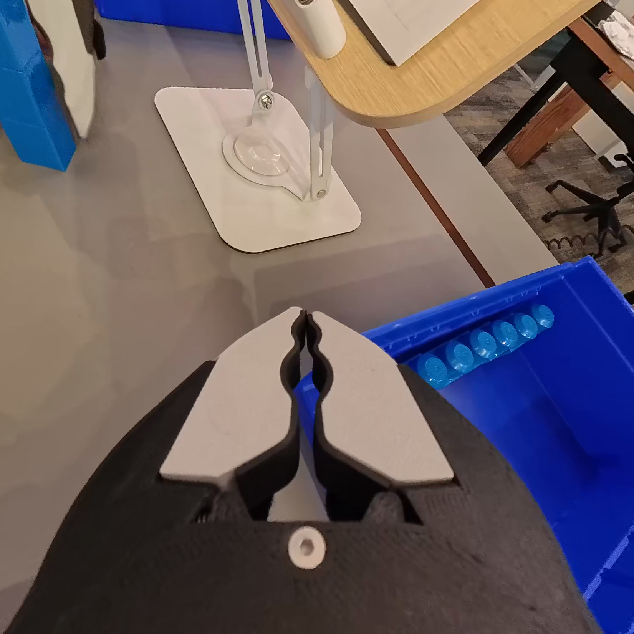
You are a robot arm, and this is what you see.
<question>Which is farther from the spot the photo was taken from, point x=494, y=488 or the wooden board at x=437, y=62?
[A] the wooden board at x=437, y=62
[B] point x=494, y=488</question>
<answer>A</answer>
<question>How far does the blue bin at x=457, y=313 lie from the point of view of this shot?
[A] 22 cm
[B] 44 cm
[C] 16 cm
[D] 31 cm</question>
<answer>A</answer>
<question>Tell me the distance from the camera to point x=316, y=124.
[A] 39 cm
[B] 25 cm</question>
<answer>B</answer>
<question>Which is at a greater distance from the camera, point x=360, y=105 or point x=161, y=216?
[A] point x=161, y=216
[B] point x=360, y=105</question>
<answer>A</answer>
<question>How far from the camera would you say point x=465, y=184 is?
[A] 102 cm
[B] 214 cm
[C] 452 cm
[D] 48 cm</question>
<answer>D</answer>
<question>Which is closest to the camera between point x=536, y=283 and point x=410, y=631?
[A] point x=410, y=631
[B] point x=536, y=283</question>
<answer>A</answer>
<question>What's the spatial distance between the blue bin at x=457, y=313 and point x=465, y=184?
[A] 35 cm
[B] 58 cm</question>
<answer>A</answer>
